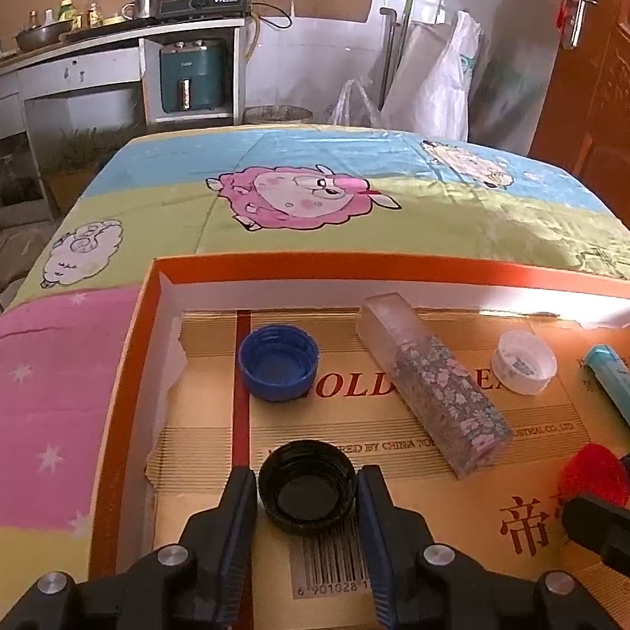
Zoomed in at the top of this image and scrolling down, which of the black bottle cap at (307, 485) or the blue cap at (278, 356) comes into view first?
the blue cap
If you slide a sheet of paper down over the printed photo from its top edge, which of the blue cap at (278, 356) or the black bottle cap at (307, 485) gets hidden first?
the blue cap
